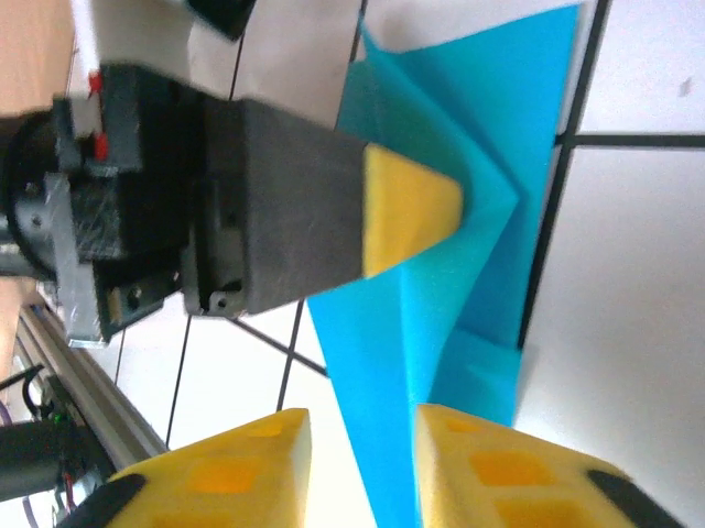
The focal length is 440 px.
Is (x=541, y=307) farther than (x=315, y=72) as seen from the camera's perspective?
No

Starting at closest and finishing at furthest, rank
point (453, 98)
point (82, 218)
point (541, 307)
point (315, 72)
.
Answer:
point (82, 218) < point (541, 307) < point (453, 98) < point (315, 72)

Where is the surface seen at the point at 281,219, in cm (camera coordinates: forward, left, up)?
(11.6, 1.9, 1.3)

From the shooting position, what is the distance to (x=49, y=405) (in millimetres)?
435

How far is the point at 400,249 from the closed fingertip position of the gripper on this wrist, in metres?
0.05

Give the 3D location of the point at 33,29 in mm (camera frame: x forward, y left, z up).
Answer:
(547, 404, 304)

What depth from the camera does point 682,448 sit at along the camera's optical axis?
102 mm

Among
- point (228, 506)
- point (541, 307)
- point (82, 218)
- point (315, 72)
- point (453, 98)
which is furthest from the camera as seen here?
point (315, 72)

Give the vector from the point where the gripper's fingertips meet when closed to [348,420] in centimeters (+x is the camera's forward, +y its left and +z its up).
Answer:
(7.7, 0.3, -2.5)

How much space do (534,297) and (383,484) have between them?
0.285 feet

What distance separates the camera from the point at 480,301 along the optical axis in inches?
5.43

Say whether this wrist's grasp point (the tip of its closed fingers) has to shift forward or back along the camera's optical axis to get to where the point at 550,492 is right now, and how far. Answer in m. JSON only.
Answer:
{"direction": "back", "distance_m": 0.035}

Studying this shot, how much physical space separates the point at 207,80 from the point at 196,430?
21.9 centimetres

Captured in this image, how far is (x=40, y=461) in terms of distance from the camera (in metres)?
0.35

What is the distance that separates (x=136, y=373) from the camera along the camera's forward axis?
12.65 inches

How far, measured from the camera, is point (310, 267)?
118 mm

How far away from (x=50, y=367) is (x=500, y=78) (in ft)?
1.74

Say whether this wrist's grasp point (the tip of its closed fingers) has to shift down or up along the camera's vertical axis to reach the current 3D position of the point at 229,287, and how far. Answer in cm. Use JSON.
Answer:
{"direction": "up", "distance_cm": 2.9}

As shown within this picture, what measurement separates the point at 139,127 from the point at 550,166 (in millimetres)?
111

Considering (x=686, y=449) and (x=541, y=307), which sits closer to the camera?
(x=686, y=449)

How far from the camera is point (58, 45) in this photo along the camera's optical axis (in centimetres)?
56.6

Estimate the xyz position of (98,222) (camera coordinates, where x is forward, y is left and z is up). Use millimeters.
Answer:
(97, 57, 10)

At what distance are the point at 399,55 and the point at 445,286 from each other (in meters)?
0.10

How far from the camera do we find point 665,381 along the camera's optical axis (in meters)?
0.10

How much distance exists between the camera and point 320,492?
18.2cm

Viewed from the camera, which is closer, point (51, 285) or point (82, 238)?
point (82, 238)

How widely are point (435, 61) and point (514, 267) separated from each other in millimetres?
83
